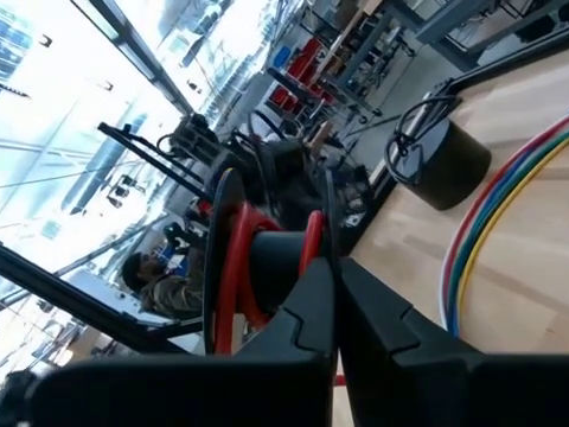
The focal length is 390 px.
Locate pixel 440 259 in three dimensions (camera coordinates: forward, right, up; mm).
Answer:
(456, 187, -55)

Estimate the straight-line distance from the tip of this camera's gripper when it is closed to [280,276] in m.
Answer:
0.021

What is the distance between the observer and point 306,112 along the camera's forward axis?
5.082 metres

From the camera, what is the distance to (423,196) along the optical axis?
50.8 centimetres

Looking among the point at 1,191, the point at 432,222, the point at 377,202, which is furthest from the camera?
the point at 1,191

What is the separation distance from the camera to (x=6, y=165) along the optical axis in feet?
12.092

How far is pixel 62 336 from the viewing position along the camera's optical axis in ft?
14.940

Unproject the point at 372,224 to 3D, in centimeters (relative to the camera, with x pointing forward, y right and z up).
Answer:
(71.9, 16.6, -2.1)

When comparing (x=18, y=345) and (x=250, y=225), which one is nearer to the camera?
(x=250, y=225)

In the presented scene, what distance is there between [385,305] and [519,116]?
1.688ft

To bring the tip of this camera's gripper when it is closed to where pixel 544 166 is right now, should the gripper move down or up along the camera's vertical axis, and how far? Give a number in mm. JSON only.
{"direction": "up", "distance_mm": 66}

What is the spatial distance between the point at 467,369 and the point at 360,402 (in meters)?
0.045

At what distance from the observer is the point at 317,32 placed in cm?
513.6

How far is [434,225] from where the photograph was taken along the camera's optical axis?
51.2 cm

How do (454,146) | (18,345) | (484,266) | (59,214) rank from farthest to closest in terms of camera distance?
(59,214)
(18,345)
(454,146)
(484,266)

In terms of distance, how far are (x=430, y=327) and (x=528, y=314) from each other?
29.5 centimetres

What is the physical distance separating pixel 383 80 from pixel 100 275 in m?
4.529

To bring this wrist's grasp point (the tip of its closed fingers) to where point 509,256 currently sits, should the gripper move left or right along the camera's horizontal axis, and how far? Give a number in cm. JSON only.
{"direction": "right", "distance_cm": 19.9}

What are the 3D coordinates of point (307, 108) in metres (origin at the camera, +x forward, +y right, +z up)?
(5.125, 0.313, 1.401)

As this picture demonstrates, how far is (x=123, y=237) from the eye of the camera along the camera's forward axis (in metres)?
5.058

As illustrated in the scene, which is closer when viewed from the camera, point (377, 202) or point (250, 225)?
point (250, 225)

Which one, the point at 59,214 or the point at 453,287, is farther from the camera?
the point at 59,214

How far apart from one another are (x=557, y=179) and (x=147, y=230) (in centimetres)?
522.4

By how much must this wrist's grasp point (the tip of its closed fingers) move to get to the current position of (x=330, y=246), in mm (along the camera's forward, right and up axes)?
(4, -1, 8)

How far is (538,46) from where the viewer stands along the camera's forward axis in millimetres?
502

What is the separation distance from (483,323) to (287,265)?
29.0 centimetres

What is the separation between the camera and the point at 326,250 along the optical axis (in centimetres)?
11.3
